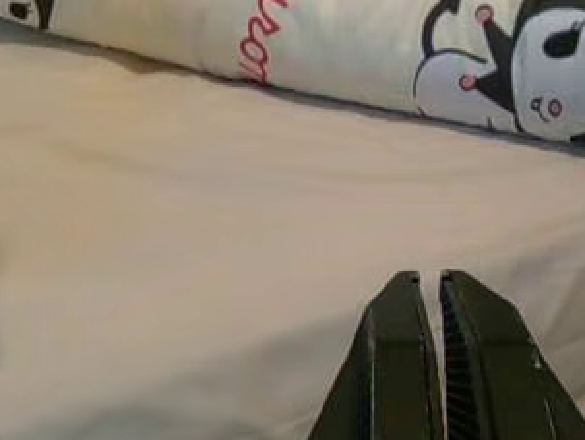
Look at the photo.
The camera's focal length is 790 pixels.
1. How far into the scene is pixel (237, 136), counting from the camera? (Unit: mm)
Around 473 mm
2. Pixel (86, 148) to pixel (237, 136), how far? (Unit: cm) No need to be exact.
Around 9 cm
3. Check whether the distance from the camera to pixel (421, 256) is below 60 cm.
Yes
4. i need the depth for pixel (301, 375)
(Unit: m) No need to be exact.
Around 0.34 m
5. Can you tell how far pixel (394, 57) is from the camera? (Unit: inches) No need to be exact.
Around 19 in
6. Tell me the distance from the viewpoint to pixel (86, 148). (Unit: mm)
Around 456 mm
